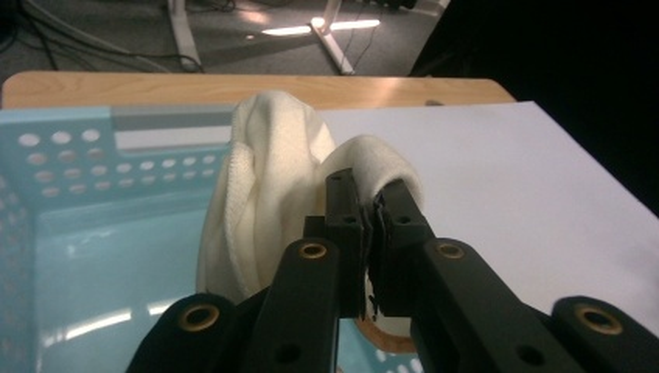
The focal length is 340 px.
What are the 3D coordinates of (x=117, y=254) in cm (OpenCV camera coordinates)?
(-15.3, 4.8, 24.1)

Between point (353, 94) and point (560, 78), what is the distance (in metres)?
0.960

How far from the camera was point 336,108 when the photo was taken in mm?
468

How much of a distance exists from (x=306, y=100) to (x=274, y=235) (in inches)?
14.41

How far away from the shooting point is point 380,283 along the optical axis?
0.083 metres

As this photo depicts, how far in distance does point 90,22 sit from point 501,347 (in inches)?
69.27

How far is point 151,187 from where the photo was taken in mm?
266

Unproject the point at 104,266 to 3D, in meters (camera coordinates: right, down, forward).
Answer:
(-0.156, 0.055, 0.233)

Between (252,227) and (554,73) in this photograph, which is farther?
(554,73)

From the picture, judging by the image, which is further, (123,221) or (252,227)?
(123,221)

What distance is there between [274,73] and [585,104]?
1.172m

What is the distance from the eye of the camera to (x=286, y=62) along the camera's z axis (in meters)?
1.594

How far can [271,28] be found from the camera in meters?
1.734

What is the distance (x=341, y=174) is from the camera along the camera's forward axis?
0.113 m

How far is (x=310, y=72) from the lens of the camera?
5.286 feet

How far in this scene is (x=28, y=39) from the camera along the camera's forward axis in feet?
3.904

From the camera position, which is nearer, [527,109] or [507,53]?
[527,109]

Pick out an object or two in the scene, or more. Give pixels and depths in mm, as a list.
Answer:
- basket (62,170): 223 mm
- sock (272,187): 121 mm
